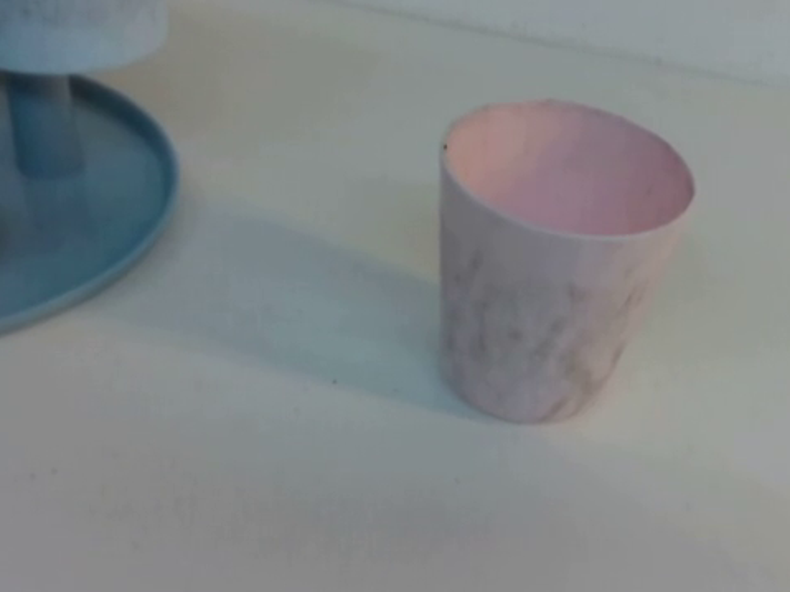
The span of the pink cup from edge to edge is 66 millimeters.
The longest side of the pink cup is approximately 99 millimeters.
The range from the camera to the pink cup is 265 millimeters.
